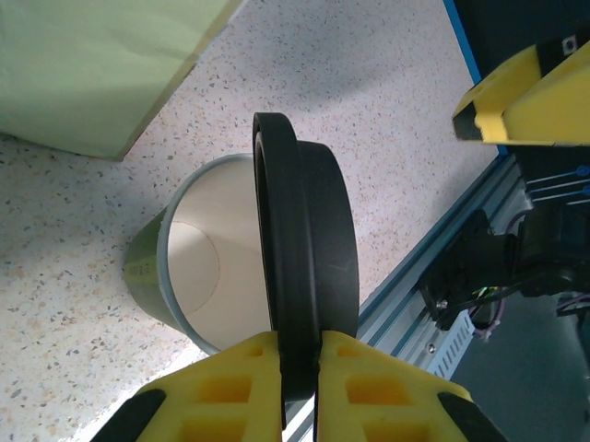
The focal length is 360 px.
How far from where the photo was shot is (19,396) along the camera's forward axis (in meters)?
0.177

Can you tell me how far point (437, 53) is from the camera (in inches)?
20.66

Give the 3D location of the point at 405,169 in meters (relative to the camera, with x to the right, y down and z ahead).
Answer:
(0.130, -0.060, 0.422)

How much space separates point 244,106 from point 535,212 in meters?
0.323

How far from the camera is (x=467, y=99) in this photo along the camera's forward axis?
0.211 metres

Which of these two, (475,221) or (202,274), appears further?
(475,221)

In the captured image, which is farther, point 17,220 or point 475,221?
point 475,221

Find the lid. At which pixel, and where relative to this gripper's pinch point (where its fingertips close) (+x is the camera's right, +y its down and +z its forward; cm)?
(309,267), offset (0.2, -2.4, -1.7)

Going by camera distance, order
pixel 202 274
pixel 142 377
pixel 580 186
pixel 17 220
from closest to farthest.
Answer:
pixel 17 220
pixel 142 377
pixel 202 274
pixel 580 186

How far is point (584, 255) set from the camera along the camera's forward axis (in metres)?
0.332

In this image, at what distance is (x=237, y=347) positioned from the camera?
8.0 centimetres

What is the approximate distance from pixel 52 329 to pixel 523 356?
615 mm

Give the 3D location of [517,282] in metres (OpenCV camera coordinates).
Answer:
(0.234, 0.065, 0.374)

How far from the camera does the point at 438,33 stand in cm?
53.7

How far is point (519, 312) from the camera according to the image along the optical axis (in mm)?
561

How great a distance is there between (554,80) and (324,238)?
12.8 cm

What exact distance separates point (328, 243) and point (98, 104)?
0.385 feet

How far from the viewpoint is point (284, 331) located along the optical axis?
7.6 centimetres

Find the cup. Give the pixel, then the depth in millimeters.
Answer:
[199,276], 245 millimeters
